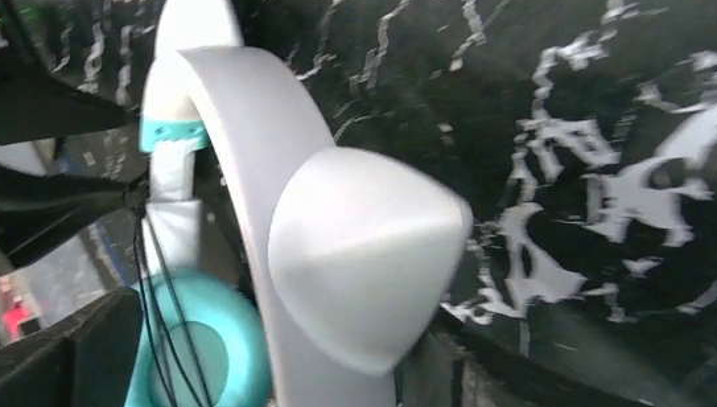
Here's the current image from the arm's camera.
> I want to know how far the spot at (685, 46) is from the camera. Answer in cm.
About 12.2 cm.
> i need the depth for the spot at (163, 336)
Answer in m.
0.238 m, roughly.
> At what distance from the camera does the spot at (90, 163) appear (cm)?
The spot at (90, 163) sits about 39.3 cm away.
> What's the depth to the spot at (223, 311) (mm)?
Somewhere near 249 mm.
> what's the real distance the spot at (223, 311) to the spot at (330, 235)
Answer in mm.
Around 149 mm.
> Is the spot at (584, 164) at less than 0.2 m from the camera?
yes
